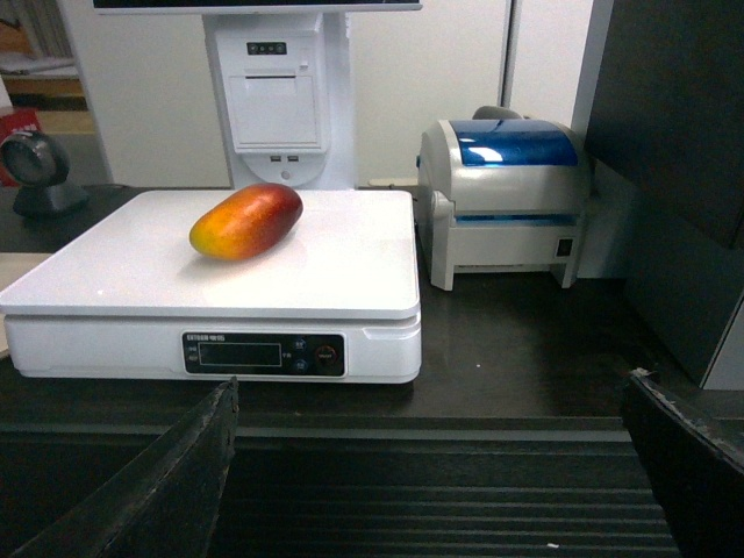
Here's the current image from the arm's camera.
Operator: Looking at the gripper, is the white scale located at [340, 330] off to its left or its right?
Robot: Left.
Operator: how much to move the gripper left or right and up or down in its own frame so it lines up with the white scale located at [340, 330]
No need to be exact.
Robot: Aligning the claw with the white scale located at [340, 330] in the end effector's frame takes 0.05 m left and 0.15 m down.
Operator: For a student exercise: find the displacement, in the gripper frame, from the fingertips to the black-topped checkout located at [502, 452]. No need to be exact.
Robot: Move the gripper 0.09 m right, 0.25 m down and 0.20 m forward.
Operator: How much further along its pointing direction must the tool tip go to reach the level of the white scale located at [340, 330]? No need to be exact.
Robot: About 0.24 m along the axis.
